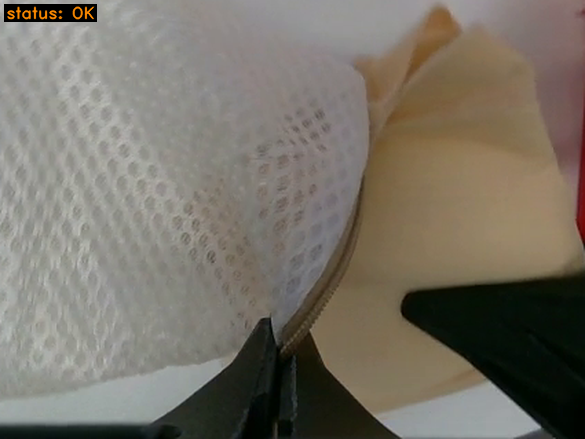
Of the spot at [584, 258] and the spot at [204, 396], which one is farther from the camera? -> spot at [584, 258]
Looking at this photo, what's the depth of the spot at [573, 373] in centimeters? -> 17.5
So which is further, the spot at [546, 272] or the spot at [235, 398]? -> spot at [546, 272]
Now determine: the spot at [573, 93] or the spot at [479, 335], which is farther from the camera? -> spot at [573, 93]
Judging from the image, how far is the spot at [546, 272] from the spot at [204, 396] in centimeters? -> 13.1
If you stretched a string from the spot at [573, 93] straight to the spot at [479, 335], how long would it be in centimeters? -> 22.2
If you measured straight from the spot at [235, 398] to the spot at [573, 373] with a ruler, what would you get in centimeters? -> 13.7
